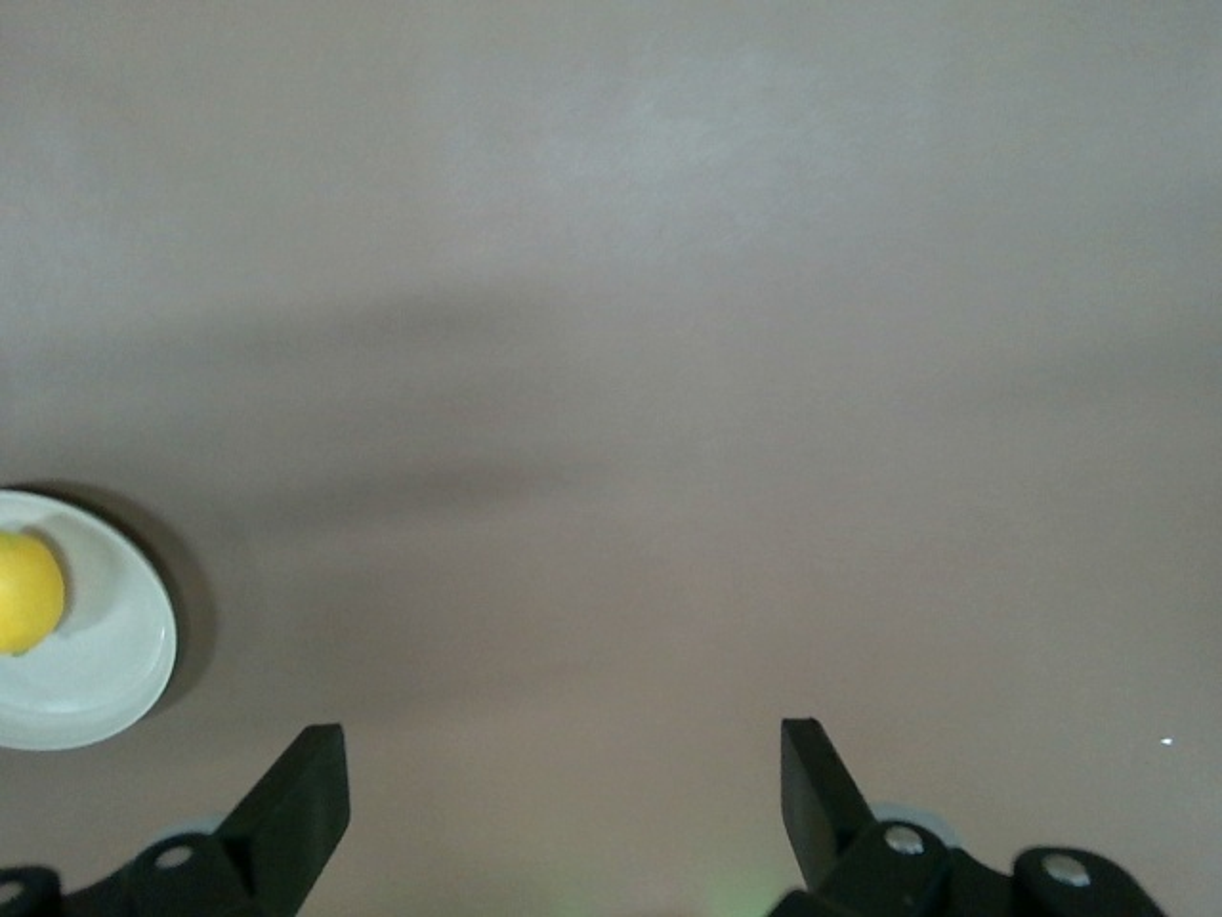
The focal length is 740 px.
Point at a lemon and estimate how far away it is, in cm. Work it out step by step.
Position in the image: (31, 577)
Endpoints: (32, 537), (32, 646)
Size in pixels = 646 - 537 = 109 px
True size: about 7.4 cm
Depth = focal length * true size / size in pixels = 740 * 7.4 / 109 = 50.2 cm
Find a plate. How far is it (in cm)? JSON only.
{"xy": [96, 677], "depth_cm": 53.8}
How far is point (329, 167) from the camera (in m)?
0.458
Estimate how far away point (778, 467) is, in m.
0.544
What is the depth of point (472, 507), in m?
0.537
